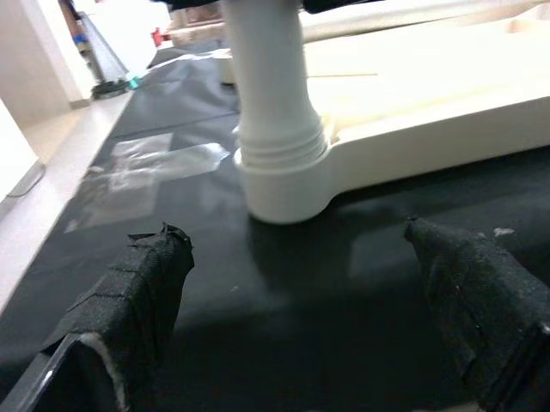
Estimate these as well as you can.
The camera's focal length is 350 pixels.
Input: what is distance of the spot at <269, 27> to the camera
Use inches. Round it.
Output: 6in
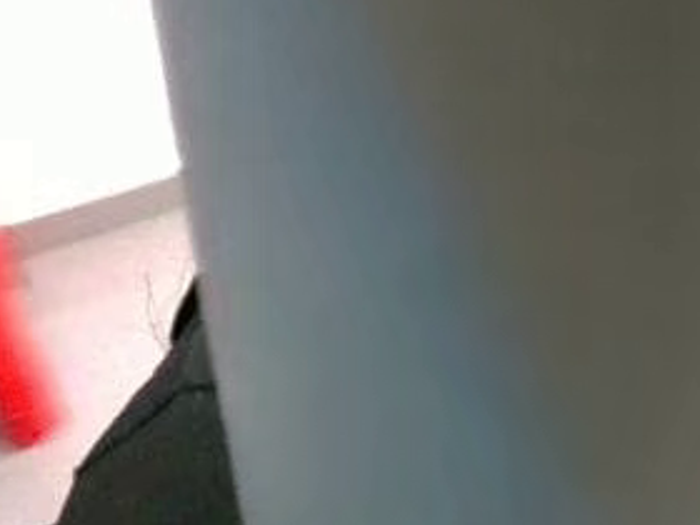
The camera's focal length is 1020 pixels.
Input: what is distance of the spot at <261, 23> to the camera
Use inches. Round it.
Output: 2in
